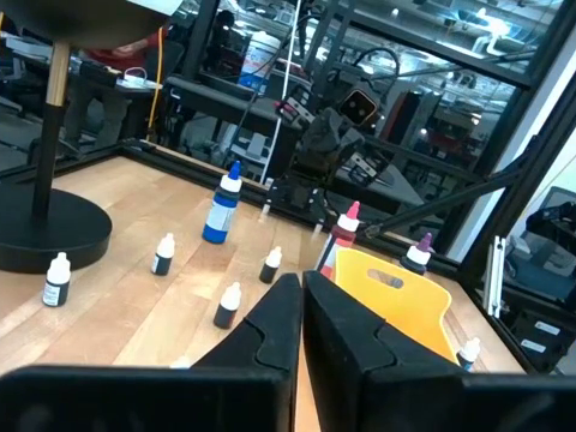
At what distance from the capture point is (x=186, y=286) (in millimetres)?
420

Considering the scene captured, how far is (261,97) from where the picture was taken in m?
1.202

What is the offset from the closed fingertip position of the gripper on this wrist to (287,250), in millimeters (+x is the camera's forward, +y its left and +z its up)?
(511, 3, -35)

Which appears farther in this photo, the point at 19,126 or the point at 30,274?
the point at 19,126

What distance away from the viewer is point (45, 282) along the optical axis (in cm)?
31.2

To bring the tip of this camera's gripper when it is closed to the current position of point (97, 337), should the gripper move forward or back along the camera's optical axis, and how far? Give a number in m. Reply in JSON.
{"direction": "forward", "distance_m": 0.195}

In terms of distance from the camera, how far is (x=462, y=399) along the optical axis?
36mm

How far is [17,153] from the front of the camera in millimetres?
2058

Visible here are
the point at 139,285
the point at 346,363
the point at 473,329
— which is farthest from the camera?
the point at 473,329

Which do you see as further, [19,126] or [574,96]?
[19,126]

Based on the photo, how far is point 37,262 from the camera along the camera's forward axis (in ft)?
1.106

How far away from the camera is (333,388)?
0.068 metres

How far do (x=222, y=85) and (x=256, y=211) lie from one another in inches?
21.64

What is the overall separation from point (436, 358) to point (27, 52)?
198.8cm

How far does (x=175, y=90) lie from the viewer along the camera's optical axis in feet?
3.336

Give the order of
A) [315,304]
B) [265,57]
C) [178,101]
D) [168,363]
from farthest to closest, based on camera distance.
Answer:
[265,57] > [178,101] > [168,363] > [315,304]

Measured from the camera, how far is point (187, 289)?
416mm

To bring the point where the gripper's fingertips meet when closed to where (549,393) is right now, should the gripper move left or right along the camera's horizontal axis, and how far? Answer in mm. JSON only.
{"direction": "right", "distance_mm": 23}

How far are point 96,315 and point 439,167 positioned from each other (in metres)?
2.880

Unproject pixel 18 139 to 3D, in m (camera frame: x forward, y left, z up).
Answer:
(2.222, 1.645, 0.466)

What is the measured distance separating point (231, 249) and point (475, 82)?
9.212 ft

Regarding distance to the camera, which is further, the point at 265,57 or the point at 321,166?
the point at 265,57

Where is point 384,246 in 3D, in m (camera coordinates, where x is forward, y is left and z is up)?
(0.782, -0.187, -0.060)

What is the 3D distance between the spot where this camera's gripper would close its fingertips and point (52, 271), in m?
0.284

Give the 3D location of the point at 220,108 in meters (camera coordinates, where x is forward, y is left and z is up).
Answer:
(1.035, 0.184, 0.288)

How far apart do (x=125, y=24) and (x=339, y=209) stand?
24.14 inches

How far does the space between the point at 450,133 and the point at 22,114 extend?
3014 millimetres
